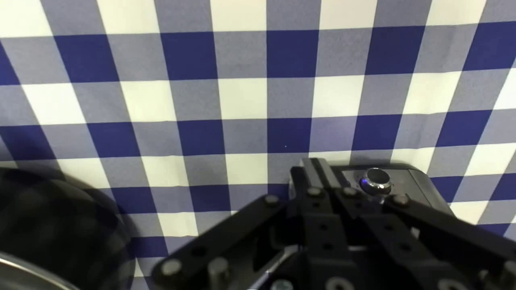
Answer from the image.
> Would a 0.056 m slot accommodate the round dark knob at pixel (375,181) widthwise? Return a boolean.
True
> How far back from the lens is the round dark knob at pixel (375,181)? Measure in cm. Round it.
26 cm.
